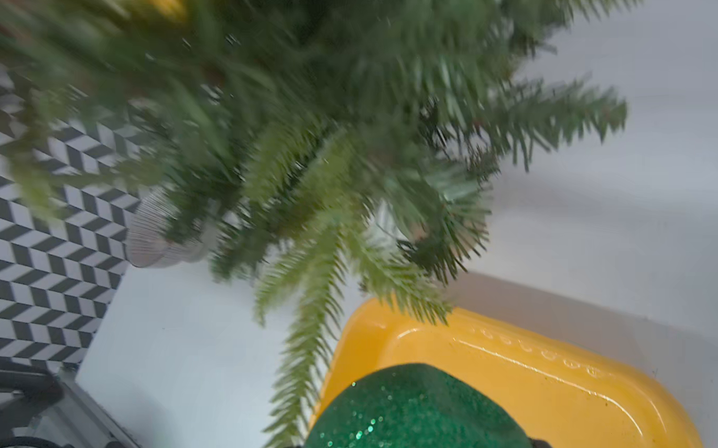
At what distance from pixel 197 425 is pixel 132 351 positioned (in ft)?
0.541

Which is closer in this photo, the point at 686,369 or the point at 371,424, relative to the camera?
the point at 371,424

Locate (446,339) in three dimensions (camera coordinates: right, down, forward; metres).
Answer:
(0.078, 0.096, 0.298)

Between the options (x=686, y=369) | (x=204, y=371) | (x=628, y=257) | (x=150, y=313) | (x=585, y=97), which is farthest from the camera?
(x=150, y=313)

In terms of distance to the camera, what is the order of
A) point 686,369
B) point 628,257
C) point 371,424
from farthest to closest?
point 628,257 → point 686,369 → point 371,424

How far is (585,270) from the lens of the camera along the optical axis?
10.83 inches

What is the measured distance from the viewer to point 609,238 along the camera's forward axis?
0.909 feet

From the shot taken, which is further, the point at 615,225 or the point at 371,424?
the point at 615,225

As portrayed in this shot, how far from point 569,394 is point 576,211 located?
143 millimetres

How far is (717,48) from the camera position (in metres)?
0.303

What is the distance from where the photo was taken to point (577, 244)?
0.938ft

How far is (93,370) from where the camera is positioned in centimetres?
50.3

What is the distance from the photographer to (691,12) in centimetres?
32.6

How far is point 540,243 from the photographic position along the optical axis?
11.75 inches

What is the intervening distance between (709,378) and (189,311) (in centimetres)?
51.8

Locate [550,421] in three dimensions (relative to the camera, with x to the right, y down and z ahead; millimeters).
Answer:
(142, 137, 241)

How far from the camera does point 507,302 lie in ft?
0.953

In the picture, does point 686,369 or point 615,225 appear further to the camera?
point 615,225

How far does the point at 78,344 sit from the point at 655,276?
79.7 centimetres

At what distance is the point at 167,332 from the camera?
46.5 cm

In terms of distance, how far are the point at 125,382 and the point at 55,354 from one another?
220 mm

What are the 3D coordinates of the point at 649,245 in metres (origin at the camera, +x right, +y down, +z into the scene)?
(0.229, 0.016, 0.263)

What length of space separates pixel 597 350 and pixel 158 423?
0.466 metres
